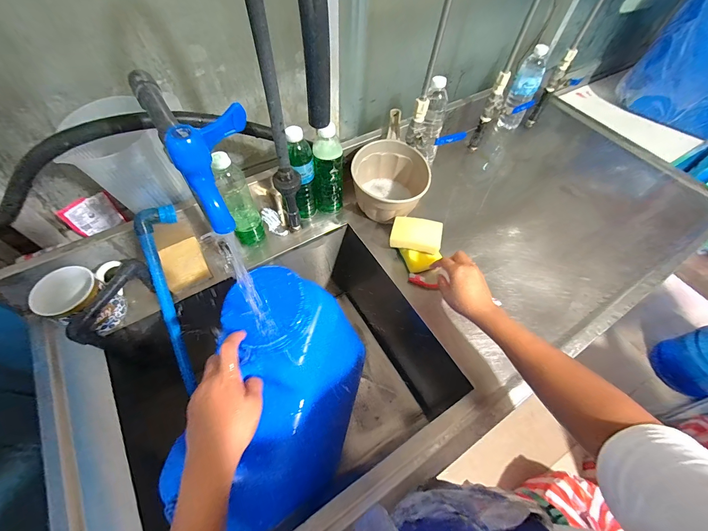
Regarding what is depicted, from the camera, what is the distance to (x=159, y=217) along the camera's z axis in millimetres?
542

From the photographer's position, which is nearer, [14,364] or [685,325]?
[14,364]

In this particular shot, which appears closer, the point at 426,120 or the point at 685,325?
the point at 426,120

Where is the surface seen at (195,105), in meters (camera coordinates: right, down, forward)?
(-0.304, -0.308, 0.581)

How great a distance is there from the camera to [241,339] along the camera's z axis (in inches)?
15.01

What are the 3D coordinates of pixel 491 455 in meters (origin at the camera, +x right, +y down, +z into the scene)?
(0.567, 0.784, 1.249)

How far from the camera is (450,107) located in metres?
0.83

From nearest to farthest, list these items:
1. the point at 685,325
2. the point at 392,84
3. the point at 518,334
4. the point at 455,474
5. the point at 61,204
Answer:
the point at 518,334 → the point at 61,204 → the point at 392,84 → the point at 455,474 → the point at 685,325

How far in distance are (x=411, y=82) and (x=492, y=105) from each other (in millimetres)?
216

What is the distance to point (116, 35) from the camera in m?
0.47

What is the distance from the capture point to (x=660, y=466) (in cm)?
23.3

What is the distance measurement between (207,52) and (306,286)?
18.41 inches

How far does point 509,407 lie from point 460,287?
0.722ft

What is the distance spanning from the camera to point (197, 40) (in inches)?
20.49

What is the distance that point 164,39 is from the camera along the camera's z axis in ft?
1.62

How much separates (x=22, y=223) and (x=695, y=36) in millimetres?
1689

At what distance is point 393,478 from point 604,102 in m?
1.39

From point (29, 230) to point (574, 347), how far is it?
1.06m

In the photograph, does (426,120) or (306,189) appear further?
(426,120)

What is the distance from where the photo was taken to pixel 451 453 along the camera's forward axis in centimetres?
47.3

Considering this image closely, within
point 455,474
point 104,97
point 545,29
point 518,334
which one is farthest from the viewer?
point 455,474

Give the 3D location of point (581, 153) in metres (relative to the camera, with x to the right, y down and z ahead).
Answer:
(0.756, -0.372, 1.006)

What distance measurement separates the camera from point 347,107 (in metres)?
0.73
